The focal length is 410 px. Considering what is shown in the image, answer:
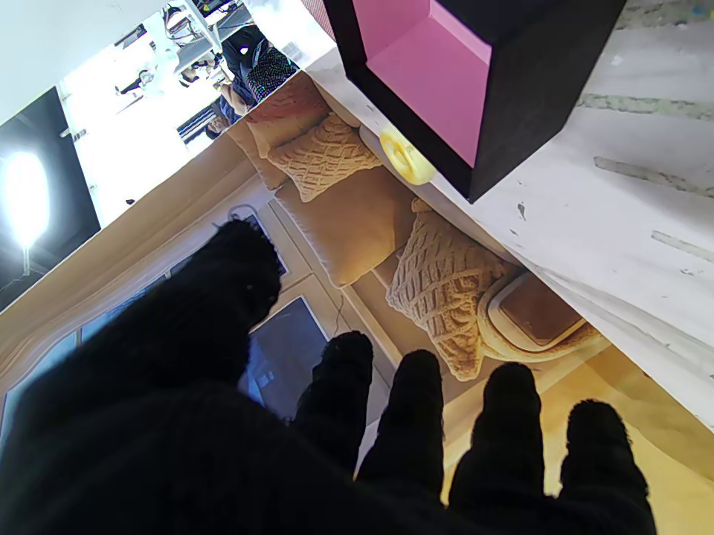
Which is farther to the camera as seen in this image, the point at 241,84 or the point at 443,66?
the point at 241,84

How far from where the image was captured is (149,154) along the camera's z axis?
13.282ft

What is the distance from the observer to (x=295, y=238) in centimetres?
77.6

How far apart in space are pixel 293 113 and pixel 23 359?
2.629ft

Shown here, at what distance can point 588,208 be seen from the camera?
0.28 m

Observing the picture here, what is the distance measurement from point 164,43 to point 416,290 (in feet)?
9.43

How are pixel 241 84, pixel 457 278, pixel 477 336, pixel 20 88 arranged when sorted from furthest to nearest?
pixel 241 84, pixel 20 88, pixel 457 278, pixel 477 336

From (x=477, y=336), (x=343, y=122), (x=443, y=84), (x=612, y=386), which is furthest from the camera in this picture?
(x=343, y=122)

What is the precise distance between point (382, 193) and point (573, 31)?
0.62 m

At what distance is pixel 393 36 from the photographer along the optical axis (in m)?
0.27

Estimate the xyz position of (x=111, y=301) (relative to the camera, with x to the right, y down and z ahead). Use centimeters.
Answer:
(-52.8, 7.3, 89.8)

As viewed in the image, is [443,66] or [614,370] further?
[614,370]

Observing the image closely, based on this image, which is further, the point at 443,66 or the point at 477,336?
the point at 477,336

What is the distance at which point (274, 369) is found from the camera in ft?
2.15

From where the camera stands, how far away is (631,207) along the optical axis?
239 millimetres

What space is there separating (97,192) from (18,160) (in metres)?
0.78

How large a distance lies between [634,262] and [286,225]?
630 mm

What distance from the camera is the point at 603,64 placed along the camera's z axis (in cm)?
18.6

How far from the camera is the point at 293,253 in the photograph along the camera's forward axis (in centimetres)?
75.6

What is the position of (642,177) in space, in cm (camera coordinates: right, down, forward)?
(15.6, -4.9, 21.4)

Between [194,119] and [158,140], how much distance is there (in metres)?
0.41

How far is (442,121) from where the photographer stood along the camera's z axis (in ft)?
0.82

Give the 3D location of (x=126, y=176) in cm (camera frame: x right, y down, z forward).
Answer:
(-222.6, -88.4, 404.8)
